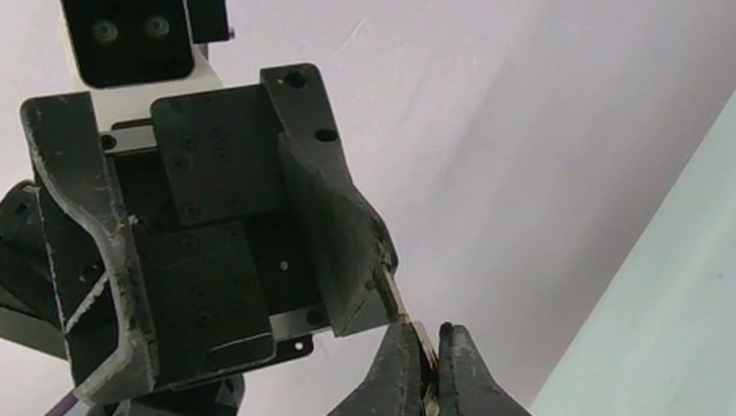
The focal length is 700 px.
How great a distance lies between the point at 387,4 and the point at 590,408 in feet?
1.354

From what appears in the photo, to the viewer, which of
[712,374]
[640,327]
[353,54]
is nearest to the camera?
[712,374]

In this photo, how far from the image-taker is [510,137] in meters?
0.700

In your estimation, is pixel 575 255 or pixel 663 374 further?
pixel 575 255

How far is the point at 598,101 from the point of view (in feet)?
2.290

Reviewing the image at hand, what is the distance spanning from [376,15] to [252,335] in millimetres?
493

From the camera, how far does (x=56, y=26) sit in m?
0.654

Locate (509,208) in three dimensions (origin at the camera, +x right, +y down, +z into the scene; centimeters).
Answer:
(14.7, 0.1, 71.5)

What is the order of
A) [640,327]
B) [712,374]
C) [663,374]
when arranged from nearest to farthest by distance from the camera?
[712,374]
[663,374]
[640,327]

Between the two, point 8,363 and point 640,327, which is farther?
point 8,363

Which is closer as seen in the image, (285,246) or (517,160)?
(285,246)

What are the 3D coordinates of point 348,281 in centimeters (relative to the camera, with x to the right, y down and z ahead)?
(-0.5, 2.1, 19.7)

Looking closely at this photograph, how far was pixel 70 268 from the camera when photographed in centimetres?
22.3

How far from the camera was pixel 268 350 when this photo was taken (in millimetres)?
231

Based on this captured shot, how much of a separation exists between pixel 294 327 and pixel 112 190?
0.240ft

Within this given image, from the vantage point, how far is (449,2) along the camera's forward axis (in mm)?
670

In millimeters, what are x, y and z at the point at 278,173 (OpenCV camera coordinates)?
(-31, -12, 255)

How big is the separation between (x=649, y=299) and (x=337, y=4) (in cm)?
38.9

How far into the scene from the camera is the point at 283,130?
0.247 m

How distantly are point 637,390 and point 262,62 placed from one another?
1.451ft

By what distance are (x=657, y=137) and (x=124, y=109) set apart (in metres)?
0.590

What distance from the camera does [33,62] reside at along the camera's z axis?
65.9 centimetres

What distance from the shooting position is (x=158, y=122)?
25.1 centimetres
